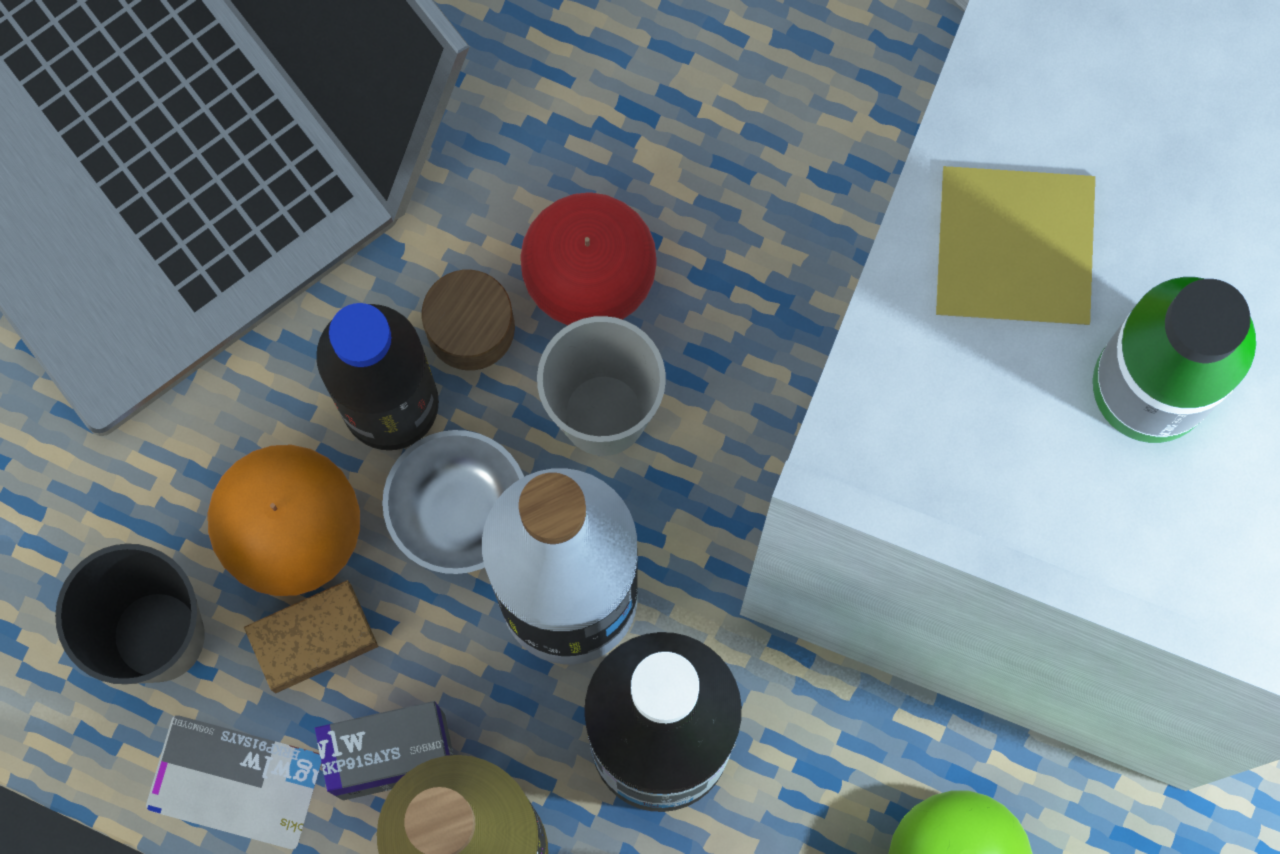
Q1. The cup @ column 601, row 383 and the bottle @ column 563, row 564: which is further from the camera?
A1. The cup

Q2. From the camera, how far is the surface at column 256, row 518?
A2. 145 centimeters

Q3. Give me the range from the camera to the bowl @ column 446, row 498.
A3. 153 centimeters

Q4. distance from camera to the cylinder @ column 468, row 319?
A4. 152 centimeters

